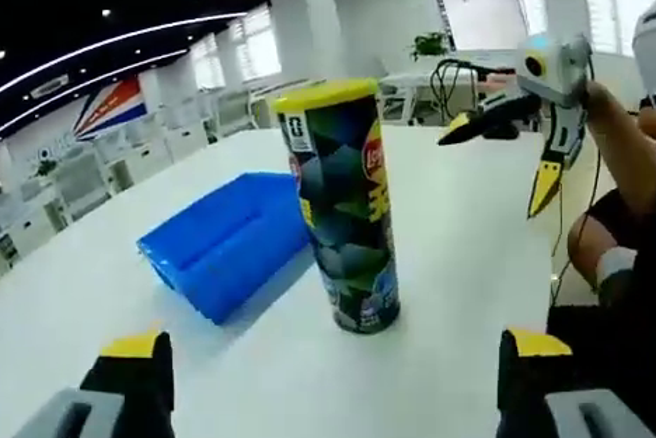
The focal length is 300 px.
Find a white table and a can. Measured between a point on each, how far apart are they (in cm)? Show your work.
White table: pixel (272, 413), depth: about 18.8 cm
Can: pixel (344, 211), depth: about 19.1 cm
Offset in the image plane: about 17.6 cm
Depth offset = 19.1 - 18.8 = 0.3 cm
Straight-line distance = sqrt(offset in the image plane^2 + depth offset^2) = sqrt(17.6^2 + 0.3^2) = 17.6 cm
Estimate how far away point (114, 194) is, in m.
1.824
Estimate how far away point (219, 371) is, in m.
0.230
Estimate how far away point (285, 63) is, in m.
4.392
